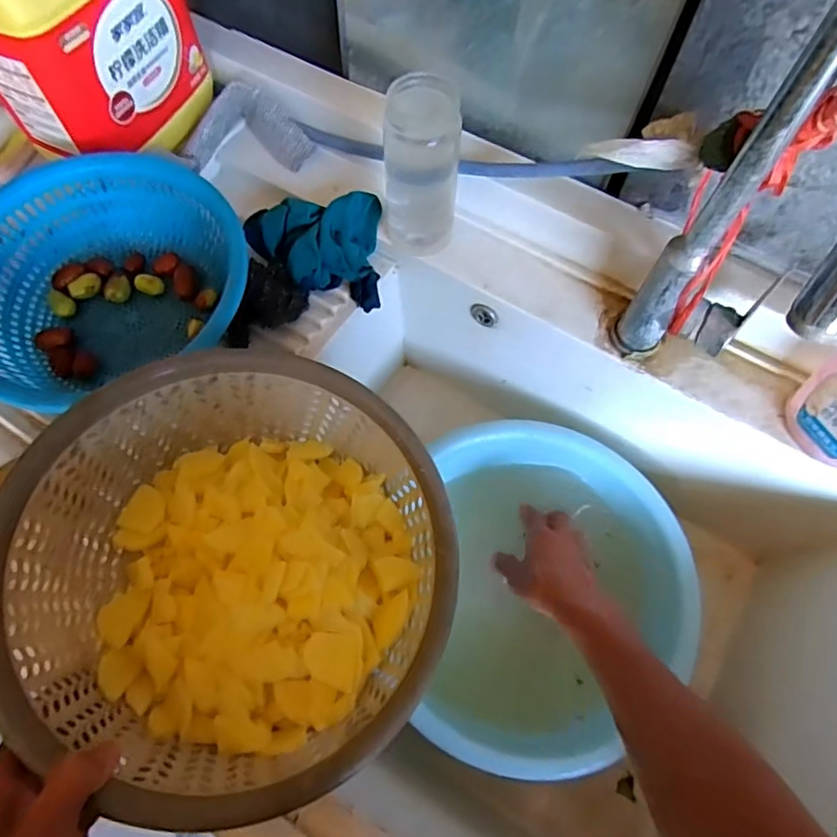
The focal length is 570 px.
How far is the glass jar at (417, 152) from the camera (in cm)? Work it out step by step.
Opposite edges: (423, 73), (420, 255)
Actual size ≈ 17.5 cm
Apparent size = √((423 - 420)² + (255 - 73)²) = 182 px
Distance from the camera = focal length × actual size / apparent size = 570 × 17.5 / 182 = 54.8 cm
